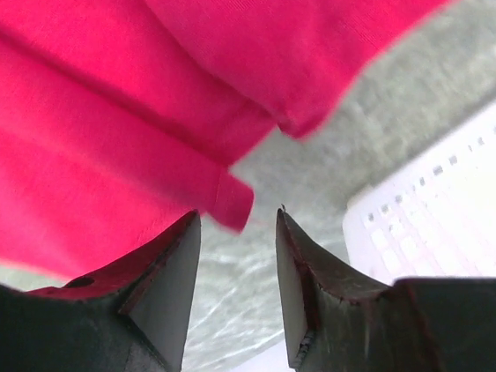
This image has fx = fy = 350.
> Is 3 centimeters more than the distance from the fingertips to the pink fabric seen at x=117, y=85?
no
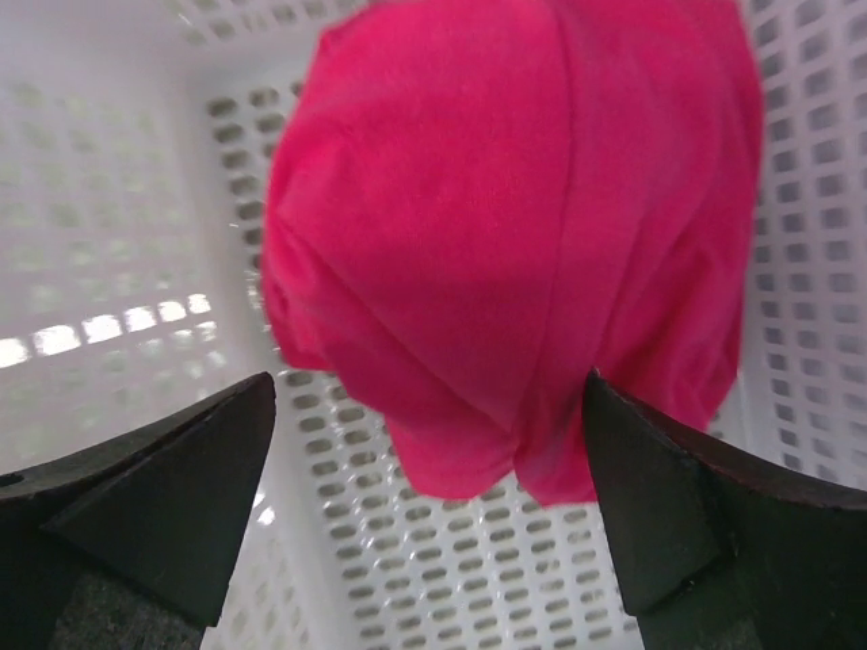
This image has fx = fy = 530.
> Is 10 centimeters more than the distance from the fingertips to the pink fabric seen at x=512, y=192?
yes
